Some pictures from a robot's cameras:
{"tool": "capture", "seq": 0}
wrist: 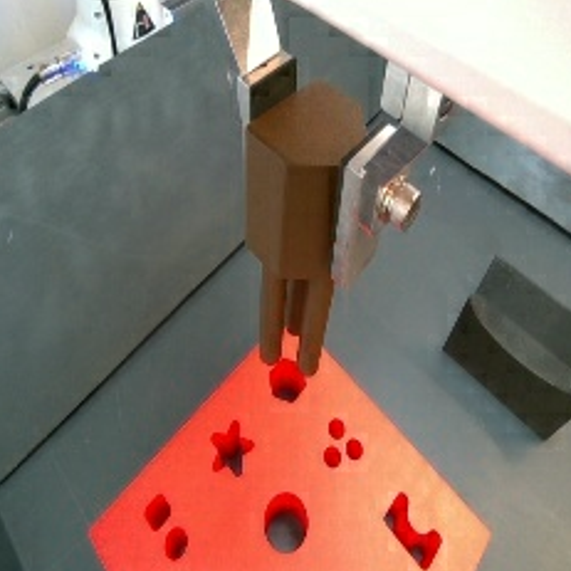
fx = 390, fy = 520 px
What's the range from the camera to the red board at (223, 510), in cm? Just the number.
30.9
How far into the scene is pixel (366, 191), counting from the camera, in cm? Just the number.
10.7
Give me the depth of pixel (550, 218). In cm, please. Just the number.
52.4
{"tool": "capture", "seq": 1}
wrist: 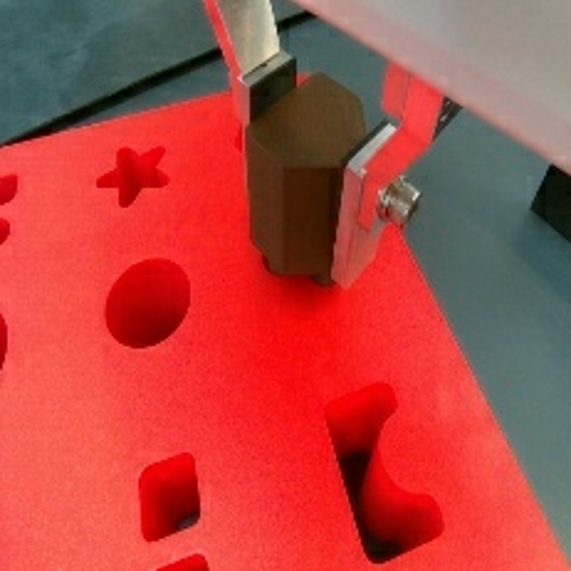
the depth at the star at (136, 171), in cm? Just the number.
20.6
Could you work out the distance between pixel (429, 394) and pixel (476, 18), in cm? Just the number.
9.2
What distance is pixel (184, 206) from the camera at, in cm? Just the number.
18.3
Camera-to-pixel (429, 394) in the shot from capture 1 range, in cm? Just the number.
13.4
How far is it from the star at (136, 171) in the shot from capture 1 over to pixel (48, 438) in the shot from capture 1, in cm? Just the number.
11.4
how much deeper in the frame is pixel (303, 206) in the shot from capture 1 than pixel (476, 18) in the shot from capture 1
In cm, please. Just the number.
5.5
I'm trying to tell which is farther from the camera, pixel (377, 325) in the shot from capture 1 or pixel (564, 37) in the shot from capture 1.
pixel (377, 325) in the shot from capture 1
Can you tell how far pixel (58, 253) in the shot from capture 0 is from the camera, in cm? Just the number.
38.1
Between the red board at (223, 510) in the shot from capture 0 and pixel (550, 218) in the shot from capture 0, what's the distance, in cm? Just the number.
50.5
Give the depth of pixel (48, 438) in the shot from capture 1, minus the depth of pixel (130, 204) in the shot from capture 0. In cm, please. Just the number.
-28.8
